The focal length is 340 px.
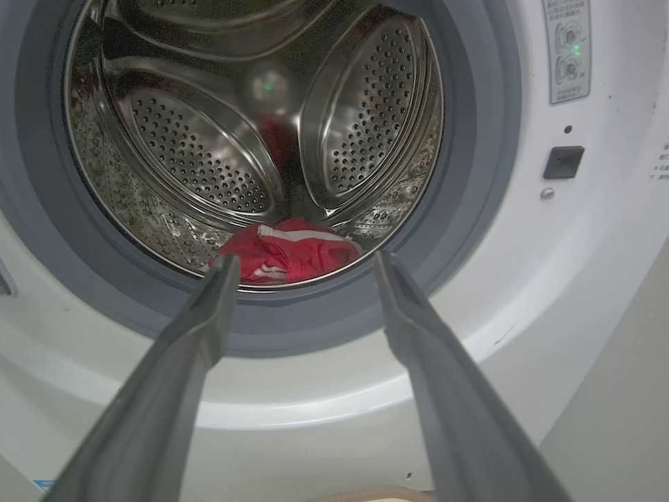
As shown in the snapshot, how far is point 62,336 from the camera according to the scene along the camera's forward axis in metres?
0.269

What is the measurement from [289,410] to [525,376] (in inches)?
9.00

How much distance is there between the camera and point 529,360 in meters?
0.317

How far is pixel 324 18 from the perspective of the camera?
0.488 metres

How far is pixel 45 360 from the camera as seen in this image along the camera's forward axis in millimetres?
271

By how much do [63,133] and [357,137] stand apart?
444mm

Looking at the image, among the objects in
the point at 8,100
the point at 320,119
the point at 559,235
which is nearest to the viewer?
the point at 8,100

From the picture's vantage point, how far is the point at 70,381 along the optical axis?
0.280 m

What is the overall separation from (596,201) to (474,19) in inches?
6.03

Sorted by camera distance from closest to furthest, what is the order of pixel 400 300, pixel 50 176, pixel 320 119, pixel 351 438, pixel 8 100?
pixel 400 300 → pixel 8 100 → pixel 50 176 → pixel 351 438 → pixel 320 119

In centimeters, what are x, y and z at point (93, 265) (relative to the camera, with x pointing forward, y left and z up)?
(24.3, 18.1, -1.1)

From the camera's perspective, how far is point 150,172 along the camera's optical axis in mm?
584

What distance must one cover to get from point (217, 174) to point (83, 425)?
0.431 m

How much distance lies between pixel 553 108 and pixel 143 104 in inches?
22.55

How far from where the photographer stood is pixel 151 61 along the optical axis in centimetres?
48.9

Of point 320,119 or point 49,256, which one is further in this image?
point 320,119

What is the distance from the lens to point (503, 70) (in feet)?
0.641

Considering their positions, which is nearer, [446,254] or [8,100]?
[8,100]

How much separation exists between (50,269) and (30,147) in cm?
8.7

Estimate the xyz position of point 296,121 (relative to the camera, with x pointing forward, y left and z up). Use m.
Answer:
(0.566, 0.065, 0.218)

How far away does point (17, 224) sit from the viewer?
209 millimetres

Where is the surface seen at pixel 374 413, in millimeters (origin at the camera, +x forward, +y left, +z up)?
(336, -38, -157)

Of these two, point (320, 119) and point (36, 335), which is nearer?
point (36, 335)
